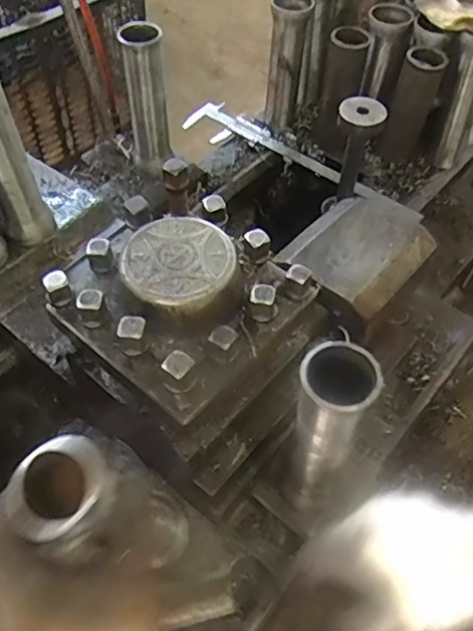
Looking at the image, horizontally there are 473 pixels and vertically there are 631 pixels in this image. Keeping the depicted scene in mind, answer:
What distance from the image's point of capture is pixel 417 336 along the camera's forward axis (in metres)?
0.63

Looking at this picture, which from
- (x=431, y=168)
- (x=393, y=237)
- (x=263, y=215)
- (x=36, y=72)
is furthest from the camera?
(x=36, y=72)

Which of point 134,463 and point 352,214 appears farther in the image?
point 352,214

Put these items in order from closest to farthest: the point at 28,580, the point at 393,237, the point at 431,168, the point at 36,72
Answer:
the point at 28,580, the point at 393,237, the point at 431,168, the point at 36,72

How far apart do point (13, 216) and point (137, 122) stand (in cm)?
21.6

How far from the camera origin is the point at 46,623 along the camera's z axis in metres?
0.31

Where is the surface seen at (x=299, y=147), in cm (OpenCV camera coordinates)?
(9.5, -25.2, 84.9)

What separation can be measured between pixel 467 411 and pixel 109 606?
4.579 feet

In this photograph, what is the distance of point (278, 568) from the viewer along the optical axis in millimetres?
486

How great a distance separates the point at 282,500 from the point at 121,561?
200mm

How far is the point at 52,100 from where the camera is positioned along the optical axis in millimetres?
1707

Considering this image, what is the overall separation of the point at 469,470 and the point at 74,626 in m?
1.29

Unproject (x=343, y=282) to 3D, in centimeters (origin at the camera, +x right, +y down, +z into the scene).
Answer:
(10.2, -3.1, 54.2)

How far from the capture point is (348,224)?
593 millimetres

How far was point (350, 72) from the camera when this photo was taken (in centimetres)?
75.9

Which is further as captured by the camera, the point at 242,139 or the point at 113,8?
the point at 113,8

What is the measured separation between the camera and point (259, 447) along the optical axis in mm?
492

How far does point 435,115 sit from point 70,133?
4.210 feet

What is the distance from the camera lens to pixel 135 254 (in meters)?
0.40

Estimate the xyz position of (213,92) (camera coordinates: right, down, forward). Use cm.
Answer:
(-9.7, -93.7, 237.9)

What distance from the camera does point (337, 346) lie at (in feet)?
1.24

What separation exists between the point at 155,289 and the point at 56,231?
305mm
